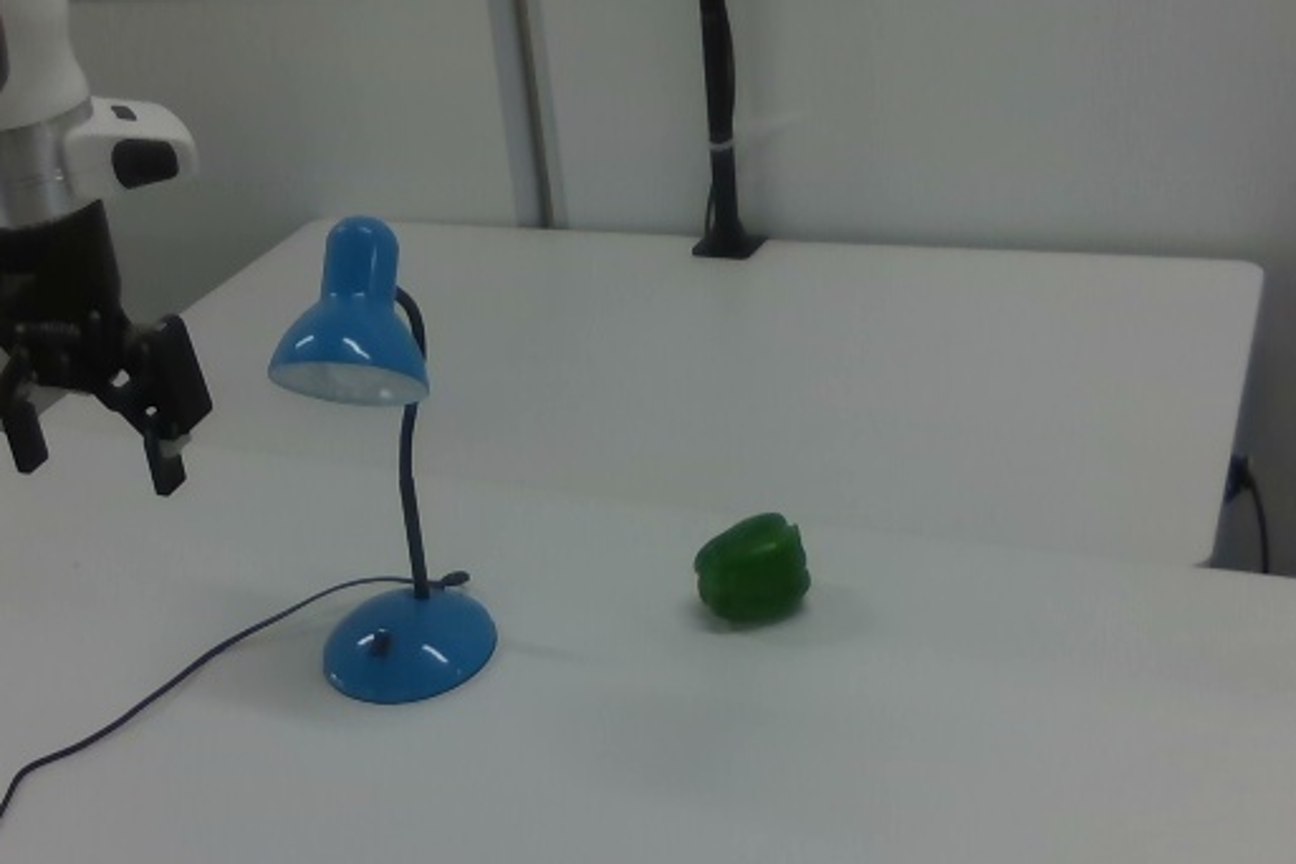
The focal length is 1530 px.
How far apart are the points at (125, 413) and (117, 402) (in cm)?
1.0
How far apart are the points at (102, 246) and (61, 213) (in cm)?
3.0
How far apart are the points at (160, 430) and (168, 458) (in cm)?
2.0
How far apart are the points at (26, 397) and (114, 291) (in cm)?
11.0
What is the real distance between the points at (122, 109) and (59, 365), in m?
0.14
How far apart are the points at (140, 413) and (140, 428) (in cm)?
0.9
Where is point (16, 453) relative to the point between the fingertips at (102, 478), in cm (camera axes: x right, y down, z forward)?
-4.8, -1.4, -0.2
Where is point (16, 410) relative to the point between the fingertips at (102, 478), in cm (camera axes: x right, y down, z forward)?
-4.6, -3.8, -1.1
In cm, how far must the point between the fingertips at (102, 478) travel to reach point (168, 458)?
6.1
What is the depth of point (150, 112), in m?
0.79
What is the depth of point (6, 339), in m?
0.83
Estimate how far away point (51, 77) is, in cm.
72.9
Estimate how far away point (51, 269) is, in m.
0.77
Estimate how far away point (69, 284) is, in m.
0.78
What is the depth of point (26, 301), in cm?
77.6
